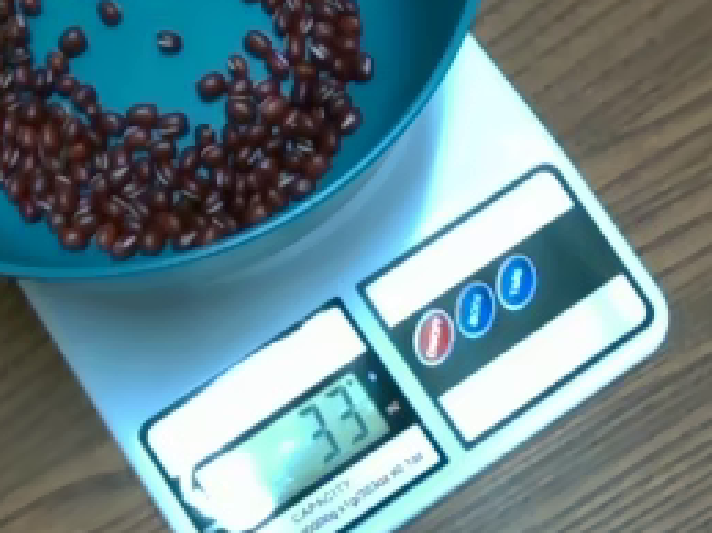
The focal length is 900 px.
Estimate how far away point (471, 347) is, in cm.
25.2
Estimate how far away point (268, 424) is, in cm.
24.8
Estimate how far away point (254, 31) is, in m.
0.247
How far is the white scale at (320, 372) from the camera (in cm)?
25.6
